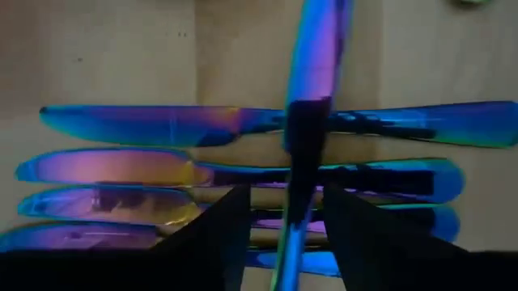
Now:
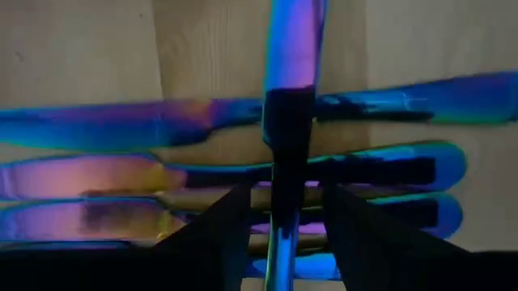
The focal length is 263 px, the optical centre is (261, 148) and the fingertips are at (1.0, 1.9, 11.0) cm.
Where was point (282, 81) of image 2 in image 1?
[303, 92]
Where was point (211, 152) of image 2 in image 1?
[236, 154]
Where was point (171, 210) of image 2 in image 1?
[196, 202]
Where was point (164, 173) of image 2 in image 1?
[192, 169]
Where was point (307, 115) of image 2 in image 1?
[322, 126]
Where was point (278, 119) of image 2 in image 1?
[296, 127]
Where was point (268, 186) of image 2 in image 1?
[283, 187]
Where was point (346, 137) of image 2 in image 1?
[356, 149]
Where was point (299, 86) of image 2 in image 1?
[318, 98]
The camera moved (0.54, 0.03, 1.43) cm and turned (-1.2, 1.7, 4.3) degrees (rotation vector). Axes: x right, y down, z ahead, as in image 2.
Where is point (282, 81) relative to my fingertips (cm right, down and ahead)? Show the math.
In image 1: (303, 92)
Lens distortion: small
Corrected for the turn = (303, 92) rotated by (1.2, -1.7, -4.3) degrees = (291, 84)
Disparity in x = 291 - 282 = 9 px, too small to triangulate
Depth by eye ≈ 10.4 cm
Right of the camera = (x - centre x) · depth / focal length = (282 - 261) · 10.4 / 263 = 0.8 cm
Down from the camera = (y - centre y) · depth / focal length = (81 - 148) · 10.4 / 263 = -2.6 cm
From the fingertips = (right, down, depth) - fingertips = (0.8, -2.6, 10.4) - (1.0, 1.9, 11.0) = (-0.2, -4.5, -0.6) cm
If I closed now, would that point be between the fingertips? no
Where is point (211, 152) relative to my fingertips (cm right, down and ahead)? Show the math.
In image 1: (236, 154)
Lens distortion: small
Corrected for the turn = (236, 154) rotated by (1.2, -1.7, -4.3) degrees = (228, 151)
Disparity in x = 228 - 211 = 17 px
Pixels from centre = 228 - 261 = -33 px
Depth = (focal length · move right - pixels from centre · move ahead) / disparity = (263 · 0.54 - (-33) · 1.43) / 17 = (142.02 - (-47.19)) / 17 = 189.21 / 17 = 11.1 cm
Right of the camera = (x - centre x) · depth / focal length = (211 - 261) · 11.1 / 263 = -2.1 cm
Down from the camera = (y - centre y) · depth / focal length = (152 - 148) · 11.1 / 263 = 0.2 cm
From the fingertips = (right, down, depth) - fingertips = (-2.1, 0.2, 11.1) - (1.0, 1.9, 11.0) = (-3.1, -1.7, 0.1) cm
If I closed now, would that point be between the fingertips? maybe
